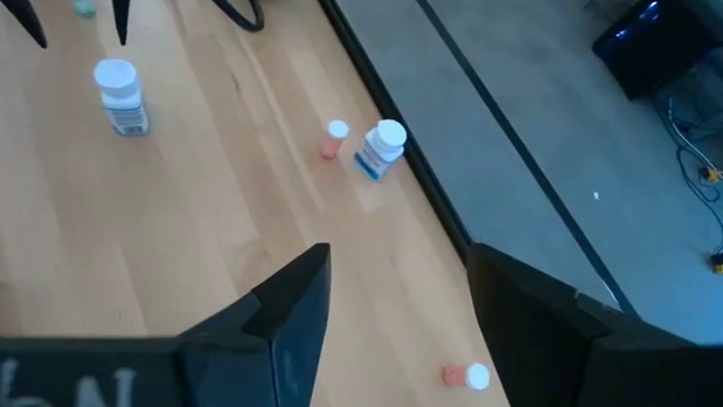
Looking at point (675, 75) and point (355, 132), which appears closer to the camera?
point (355, 132)

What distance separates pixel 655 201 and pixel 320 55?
2.216 meters

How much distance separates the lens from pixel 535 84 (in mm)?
2123

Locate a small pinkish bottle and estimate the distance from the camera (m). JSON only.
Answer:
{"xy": [334, 140], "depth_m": 0.484}

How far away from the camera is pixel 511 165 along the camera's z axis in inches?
71.18

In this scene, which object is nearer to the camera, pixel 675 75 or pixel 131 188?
pixel 131 188

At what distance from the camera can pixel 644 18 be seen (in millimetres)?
2219

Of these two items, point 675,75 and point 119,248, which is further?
point 675,75

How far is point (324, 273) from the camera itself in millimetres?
95

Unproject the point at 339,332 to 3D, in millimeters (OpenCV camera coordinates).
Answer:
(-26, 149, 440)

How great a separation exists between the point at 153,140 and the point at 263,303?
46.5cm

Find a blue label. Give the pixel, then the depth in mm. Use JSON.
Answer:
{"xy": [366, 167], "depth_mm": 527}

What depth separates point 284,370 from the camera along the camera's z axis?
0.073 metres

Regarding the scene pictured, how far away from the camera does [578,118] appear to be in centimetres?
212.6

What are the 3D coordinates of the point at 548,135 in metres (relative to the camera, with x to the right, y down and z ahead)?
(0.978, -0.358, 1.984)

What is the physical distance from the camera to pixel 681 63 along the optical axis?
214.3 cm

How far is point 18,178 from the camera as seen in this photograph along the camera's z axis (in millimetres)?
398

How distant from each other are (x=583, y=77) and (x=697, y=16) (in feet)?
1.898

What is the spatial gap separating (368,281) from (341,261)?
42mm
